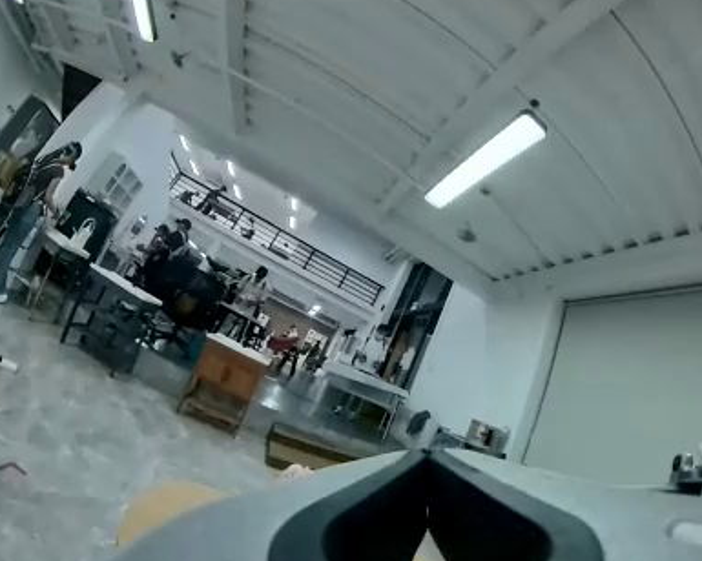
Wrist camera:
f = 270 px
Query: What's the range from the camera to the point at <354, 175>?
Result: 307.3 centimeters
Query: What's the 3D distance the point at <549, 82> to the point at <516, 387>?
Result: 267.6 centimeters
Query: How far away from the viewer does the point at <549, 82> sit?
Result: 117.2 centimeters
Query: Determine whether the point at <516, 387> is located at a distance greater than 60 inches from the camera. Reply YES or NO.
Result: YES
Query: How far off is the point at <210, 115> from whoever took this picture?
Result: 297.7 centimeters
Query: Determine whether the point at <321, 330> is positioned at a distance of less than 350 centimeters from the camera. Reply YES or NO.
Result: NO
